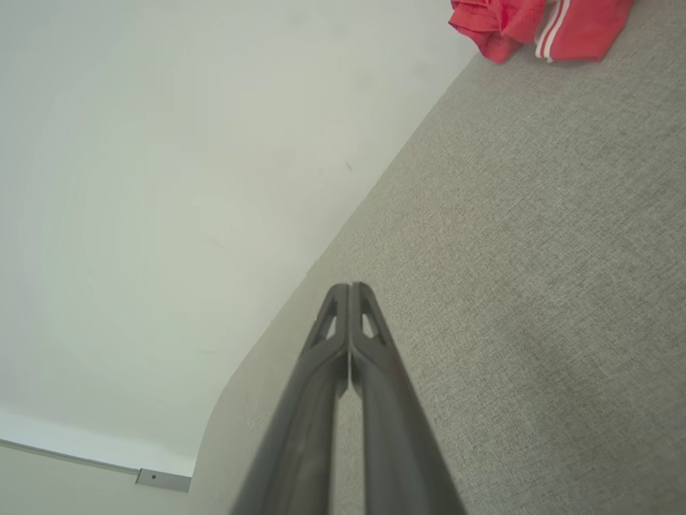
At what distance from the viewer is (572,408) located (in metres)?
0.135

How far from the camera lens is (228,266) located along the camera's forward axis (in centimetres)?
69.9

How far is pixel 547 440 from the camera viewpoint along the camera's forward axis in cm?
13.7

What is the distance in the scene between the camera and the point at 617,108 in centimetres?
18.8

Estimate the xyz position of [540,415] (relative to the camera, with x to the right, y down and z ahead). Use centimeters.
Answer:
(8.7, 7.0, 14.4)

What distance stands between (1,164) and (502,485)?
74.4 cm

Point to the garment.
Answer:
(544,26)

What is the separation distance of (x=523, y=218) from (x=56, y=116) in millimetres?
626

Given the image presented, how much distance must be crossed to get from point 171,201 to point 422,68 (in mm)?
453

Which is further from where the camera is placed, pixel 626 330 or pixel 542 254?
pixel 542 254

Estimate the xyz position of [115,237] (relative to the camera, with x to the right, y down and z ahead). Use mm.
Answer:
(-393, -34, 629)

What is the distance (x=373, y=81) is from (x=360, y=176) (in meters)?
0.146

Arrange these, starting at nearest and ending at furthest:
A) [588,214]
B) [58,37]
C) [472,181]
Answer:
[588,214] → [472,181] → [58,37]

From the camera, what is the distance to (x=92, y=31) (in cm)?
47.5

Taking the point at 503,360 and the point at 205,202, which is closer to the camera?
the point at 503,360

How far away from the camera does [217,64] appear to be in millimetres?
521

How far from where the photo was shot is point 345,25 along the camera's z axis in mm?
517

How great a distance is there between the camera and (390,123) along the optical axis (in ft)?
1.913
